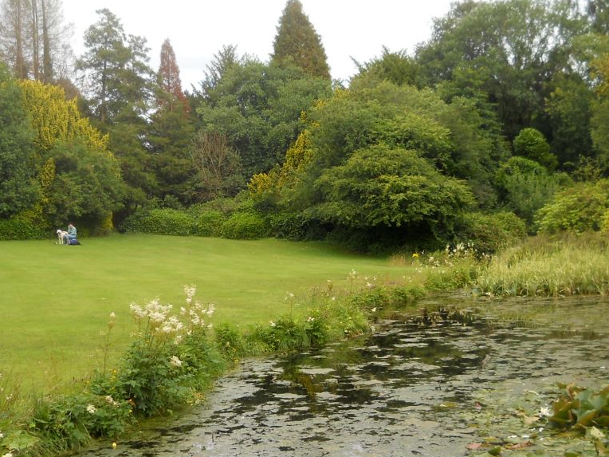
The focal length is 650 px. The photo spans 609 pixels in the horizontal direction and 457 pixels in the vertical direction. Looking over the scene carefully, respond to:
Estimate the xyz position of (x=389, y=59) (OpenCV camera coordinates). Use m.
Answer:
(5.82, -11.58, 44.43)

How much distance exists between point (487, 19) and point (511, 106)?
6.51m

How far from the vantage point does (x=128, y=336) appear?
36.0 feet

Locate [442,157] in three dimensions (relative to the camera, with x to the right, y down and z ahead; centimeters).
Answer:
(683, -351, 3197)

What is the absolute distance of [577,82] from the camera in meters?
44.8

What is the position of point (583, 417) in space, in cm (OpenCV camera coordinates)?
(293, 198, 677)

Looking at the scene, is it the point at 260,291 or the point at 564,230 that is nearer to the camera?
the point at 260,291

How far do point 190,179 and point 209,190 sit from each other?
6.59ft

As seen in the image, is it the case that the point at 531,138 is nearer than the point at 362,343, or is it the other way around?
the point at 362,343

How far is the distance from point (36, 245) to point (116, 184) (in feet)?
22.8

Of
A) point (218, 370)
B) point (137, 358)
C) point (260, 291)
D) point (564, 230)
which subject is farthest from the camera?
point (564, 230)

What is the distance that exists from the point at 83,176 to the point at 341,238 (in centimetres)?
1427

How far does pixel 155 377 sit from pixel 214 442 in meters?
1.27

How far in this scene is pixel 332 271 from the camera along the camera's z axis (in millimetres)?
21861

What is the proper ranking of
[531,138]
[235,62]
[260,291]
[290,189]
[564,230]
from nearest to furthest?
1. [260,291]
2. [564,230]
3. [290,189]
4. [531,138]
5. [235,62]

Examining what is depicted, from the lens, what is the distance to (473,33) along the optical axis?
47.5 metres

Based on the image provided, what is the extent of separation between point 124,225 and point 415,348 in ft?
105

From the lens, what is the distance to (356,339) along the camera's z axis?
12662 mm

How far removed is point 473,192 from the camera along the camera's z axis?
3477 cm

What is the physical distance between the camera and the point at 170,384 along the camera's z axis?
8011 mm

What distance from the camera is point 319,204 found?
105ft

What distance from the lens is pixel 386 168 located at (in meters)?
29.3
